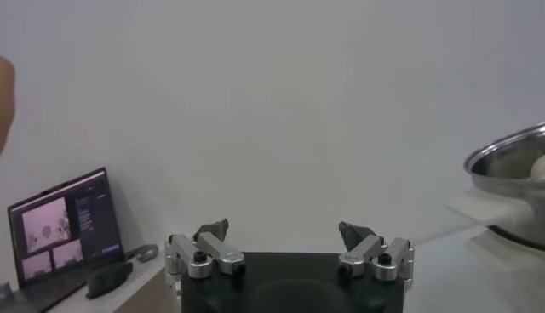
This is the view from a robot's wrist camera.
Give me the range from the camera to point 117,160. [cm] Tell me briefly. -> The camera is separated from point 117,160 by 78.5 centimeters.
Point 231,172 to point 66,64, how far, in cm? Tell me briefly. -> Measured in 3D, the distance from point 231,172 to point 66,64 is 56.9 centimeters.
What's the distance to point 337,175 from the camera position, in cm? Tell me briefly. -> Point 337,175 has a depth from the camera of 67.3 centimeters.
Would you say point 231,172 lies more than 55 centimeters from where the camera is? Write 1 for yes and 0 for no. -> 1
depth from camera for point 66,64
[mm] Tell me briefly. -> Point 66,64 lies at roughly 789 millimeters from the camera.
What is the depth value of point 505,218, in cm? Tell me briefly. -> From where the picture was taken, point 505,218 is about 27.1 centimeters away.
